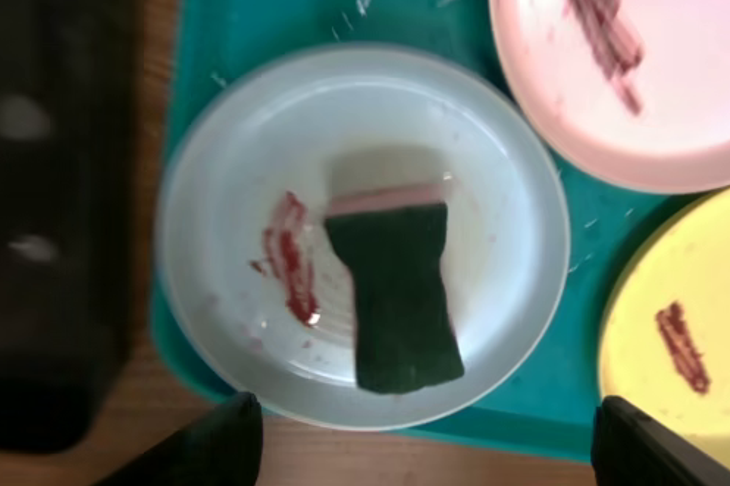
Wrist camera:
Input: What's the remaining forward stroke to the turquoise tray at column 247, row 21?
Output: 0.152 metres
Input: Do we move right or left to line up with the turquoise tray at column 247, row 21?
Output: left
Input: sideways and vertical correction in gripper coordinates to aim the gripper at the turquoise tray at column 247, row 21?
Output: 0.076 metres left, 0.071 metres up
